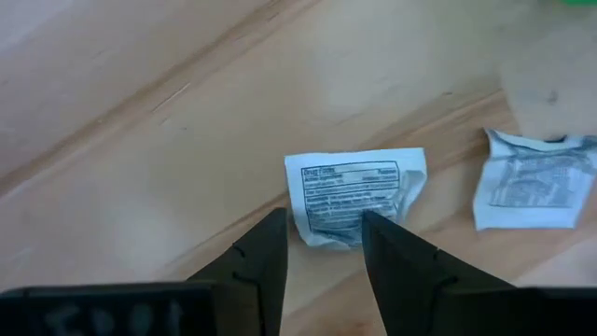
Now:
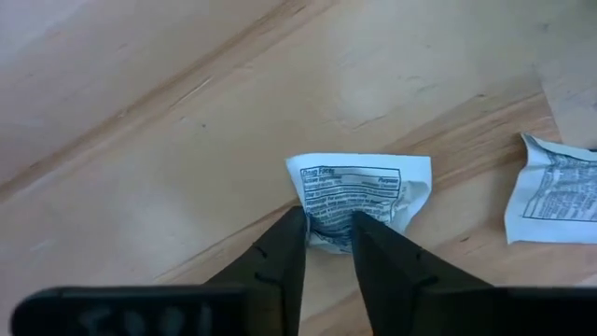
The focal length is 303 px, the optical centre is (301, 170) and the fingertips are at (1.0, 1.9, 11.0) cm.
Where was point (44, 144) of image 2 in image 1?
[22, 150]
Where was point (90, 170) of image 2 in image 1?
[70, 175]
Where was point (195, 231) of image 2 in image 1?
[182, 232]
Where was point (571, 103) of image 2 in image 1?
[529, 99]
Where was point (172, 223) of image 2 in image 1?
[157, 224]
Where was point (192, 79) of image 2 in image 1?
[172, 83]
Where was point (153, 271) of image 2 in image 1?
[139, 271]
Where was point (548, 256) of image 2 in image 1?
[515, 240]
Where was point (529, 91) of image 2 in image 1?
[490, 88]
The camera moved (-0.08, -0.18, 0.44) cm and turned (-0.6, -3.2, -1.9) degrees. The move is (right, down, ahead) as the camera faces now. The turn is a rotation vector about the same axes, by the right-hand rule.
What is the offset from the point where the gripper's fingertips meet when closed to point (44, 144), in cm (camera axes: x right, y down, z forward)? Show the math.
Match in image 1: (22, 150)
Lens distortion: small
Without the rotation = (22, 150) rotated by (0.6, 3.2, 1.9) degrees = (52, 139)
Shift in x = 52 - 44 = 8 px, too small to triangulate
Depth ≈ 10.4 cm
Right of the camera = (x - centre x) × depth / focal length = (44 - 301) × 10.4 / 303 = -8.8 cm
Down from the camera = (y - centre y) × depth / focal length = (144 - 170) × 10.4 / 303 = -0.9 cm
Offset = (right, down, depth) - fingertips = (-8.8, -0.9, 10.4) - (1.0, 1.9, 11.0) = (-9.8, -2.8, -0.6) cm
Between the fingers? no
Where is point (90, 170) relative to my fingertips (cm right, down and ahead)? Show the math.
Match in image 1: (70, 175)
Lens distortion: small
Without the rotation = (70, 175) rotated by (0.6, 3.2, 1.9) degrees = (96, 165)
Shift in x = 96 - 90 = 6 px, too small to triangulate
Depth ≈ 10.6 cm
Right of the camera = (x - centre x) × depth / focal length = (90 - 301) × 10.6 / 303 = -7.4 cm
Down from the camera = (y - centre y) × depth / focal length = (170 - 170) × 10.6 / 303 = 0.0 cm
Offset = (right, down, depth) - fingertips = (-7.4, 0.0, 10.6) - (1.0, 1.9, 11.0) = (-8.4, -1.9, -0.4) cm
Between the fingers? no
